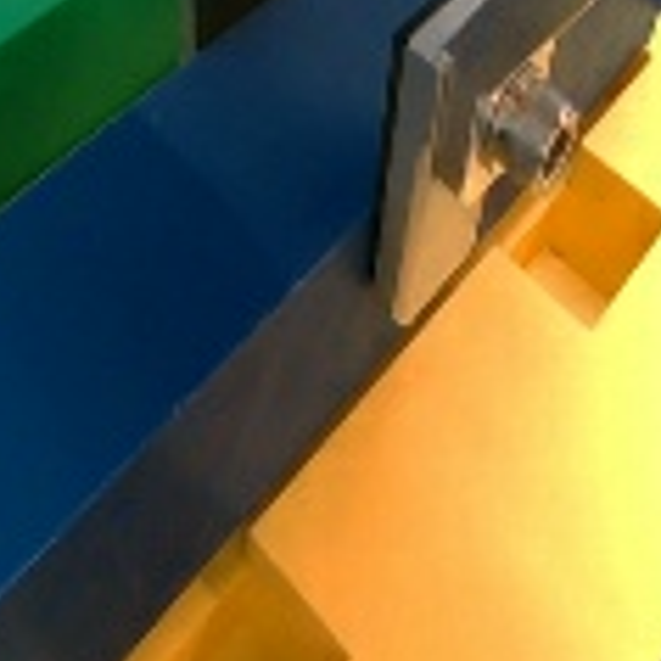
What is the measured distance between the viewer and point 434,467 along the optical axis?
0.154m

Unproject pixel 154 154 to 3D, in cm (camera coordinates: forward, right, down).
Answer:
(12.8, -2.6, -2.0)

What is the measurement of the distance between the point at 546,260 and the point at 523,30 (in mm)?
102

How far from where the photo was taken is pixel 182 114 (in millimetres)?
133

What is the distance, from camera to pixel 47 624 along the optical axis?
4.08 inches

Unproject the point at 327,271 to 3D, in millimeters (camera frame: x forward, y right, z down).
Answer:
(123, -1, -6)

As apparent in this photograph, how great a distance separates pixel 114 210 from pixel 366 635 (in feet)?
0.206

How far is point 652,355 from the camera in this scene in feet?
0.559

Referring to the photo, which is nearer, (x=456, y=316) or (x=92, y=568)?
(x=92, y=568)

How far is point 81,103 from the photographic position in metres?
0.176

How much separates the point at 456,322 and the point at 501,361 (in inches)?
0.40

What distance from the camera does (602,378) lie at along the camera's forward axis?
0.546 ft

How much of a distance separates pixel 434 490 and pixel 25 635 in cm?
7.5

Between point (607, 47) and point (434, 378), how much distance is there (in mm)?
66

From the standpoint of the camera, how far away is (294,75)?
140 mm

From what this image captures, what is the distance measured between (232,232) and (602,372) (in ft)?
0.262

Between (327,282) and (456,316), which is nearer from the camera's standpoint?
(327,282)

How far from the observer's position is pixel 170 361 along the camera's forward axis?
0.110 m

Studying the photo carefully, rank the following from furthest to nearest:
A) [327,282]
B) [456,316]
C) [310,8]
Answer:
1. [456,316]
2. [310,8]
3. [327,282]

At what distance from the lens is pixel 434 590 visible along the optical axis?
14.3 cm

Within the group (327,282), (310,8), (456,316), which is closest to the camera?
(327,282)

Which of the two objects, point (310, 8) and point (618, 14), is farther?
point (618, 14)

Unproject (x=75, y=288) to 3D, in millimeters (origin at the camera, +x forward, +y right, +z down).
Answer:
(114, -34, -4)
